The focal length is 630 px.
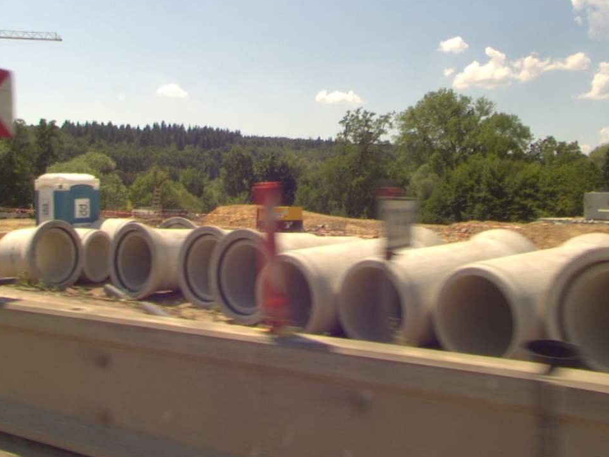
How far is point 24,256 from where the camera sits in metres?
11.7

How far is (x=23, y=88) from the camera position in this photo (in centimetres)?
465

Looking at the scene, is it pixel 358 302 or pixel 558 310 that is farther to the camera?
pixel 358 302

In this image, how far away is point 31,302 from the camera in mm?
8149

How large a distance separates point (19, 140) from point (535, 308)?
4.98m

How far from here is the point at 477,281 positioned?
729 cm

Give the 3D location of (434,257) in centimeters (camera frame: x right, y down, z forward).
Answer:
(156, 33, 776)

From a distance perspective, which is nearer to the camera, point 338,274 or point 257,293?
point 338,274

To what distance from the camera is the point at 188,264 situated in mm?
10507

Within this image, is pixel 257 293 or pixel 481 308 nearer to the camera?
pixel 481 308

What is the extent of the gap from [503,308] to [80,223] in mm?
10056

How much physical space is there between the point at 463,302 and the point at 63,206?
393 inches

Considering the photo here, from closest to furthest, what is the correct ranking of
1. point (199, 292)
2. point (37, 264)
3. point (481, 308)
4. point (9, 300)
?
1. point (481, 308)
2. point (9, 300)
3. point (199, 292)
4. point (37, 264)

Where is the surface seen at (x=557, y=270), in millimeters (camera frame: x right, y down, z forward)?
(2758, 432, 7130)

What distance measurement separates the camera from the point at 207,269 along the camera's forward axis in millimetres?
10913

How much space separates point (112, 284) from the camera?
449 inches

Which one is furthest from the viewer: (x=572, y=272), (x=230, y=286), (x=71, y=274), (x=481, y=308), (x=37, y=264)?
(x=71, y=274)

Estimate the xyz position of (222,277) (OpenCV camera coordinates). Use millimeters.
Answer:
(-1251, 702, 9478)

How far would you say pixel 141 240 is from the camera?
11.7 m

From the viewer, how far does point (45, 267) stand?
12799mm

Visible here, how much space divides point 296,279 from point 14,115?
4.82 meters

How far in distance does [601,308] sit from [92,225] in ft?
36.5

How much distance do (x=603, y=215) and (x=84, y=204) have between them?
48.6 meters
